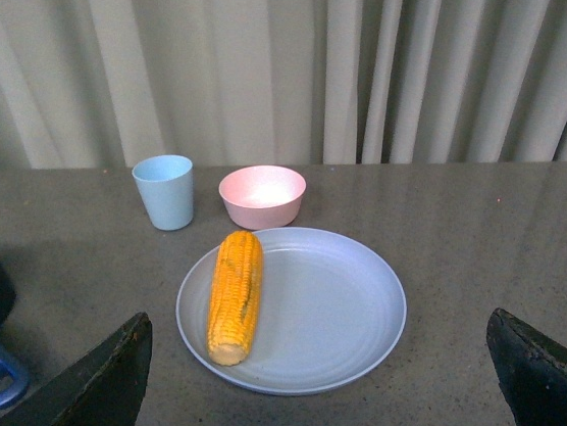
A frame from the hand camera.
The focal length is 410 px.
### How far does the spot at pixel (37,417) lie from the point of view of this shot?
I'd estimate 6.4 centimeters.

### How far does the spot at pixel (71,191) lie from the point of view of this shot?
I'd estimate 64.6 centimeters.

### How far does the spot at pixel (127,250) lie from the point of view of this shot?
I'd estimate 51.0 centimeters.

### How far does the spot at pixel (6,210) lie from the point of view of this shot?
I'd estimate 59.8 centimeters.

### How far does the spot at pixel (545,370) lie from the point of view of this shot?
I'd estimate 7.8 centimeters.

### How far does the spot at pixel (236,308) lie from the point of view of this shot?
I'd estimate 36.0 centimeters.

